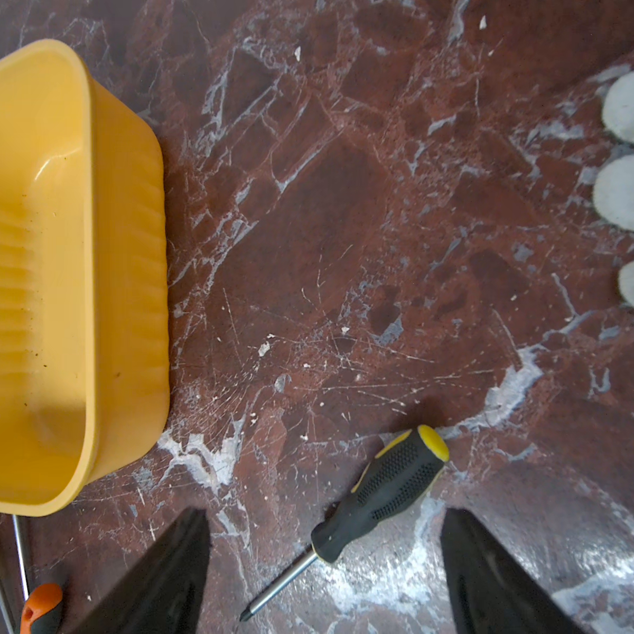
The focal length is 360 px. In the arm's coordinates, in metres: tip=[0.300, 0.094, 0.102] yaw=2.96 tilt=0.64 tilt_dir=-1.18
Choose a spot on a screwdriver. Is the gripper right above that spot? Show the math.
Screwdriver: pixel (396, 478)
Going straight down, the gripper lands at: (387, 445)
Error right in the picture ≈ 0.006 m
Error up in the picture ≈ -0.012 m
Picture right, in the arm's axes = (cos(yaw), sin(yaw)) = (cos(2.96), sin(2.96)) = (-0.984, 0.181)
Picture up, in the arm's axes = (-sin(yaw), cos(yaw)) = (-0.181, -0.984)
Move = error right × picture right + error up × picture up = 0.006 × (-0.984, 0.181) + (-0.012) × (-0.181, -0.984) = (-0.004, 0.013) m
Target = tip + move = (0.300, 0.094) + (-0.004, 0.013) = (0.296, 0.107) m
Distance to move = √((-0.004)² + 0.013²) = 0.014 m
Lined up (within 0.02 m)? 0.014 < 0.02, so yes
